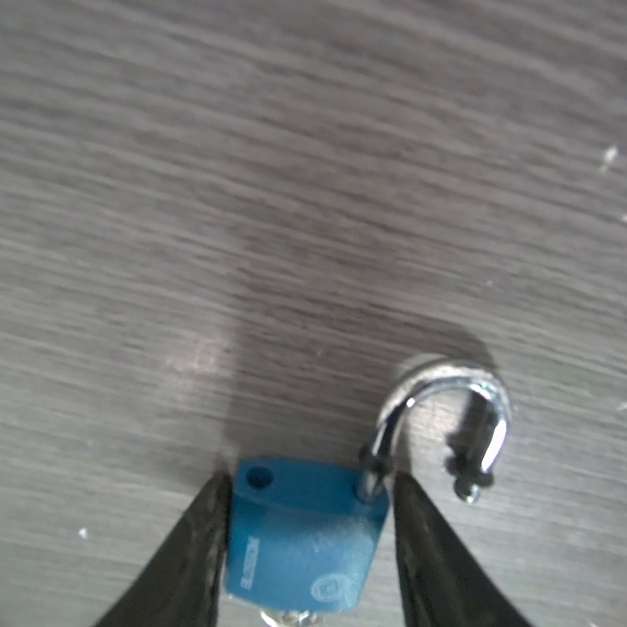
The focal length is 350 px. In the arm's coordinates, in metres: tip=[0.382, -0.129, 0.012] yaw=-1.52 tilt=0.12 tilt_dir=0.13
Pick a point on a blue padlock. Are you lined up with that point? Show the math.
Blue padlock: at (303, 542)
Spot straight below the gripper: (304, 502)
Offset right in the picture ≈ -0.001 m
Offset up in the picture ≈ 0.002 m
Picture right, in the arm's axes = (cos(yaw), sin(yaw)) = (cos(-1.52), sin(-1.52)) = (0.051, -0.999)
Picture up, in the arm's axes = (-sin(yaw), cos(yaw)) = (0.999, 0.051)
Move = offset right × picture right + offset up × picture up = -0.001 × (0.051, -0.999) + 0.002 × (0.999, 0.051) = (0.002, 0.001) m
New position = tip + move = (0.382, -0.129) + (0.002, 0.001) = (0.384, -0.128) m
Distance to move = √(0.002² + 0.001²) = 0.002 m
Lined up (within 0.02 m)? 0.002 < 0.02, so yes
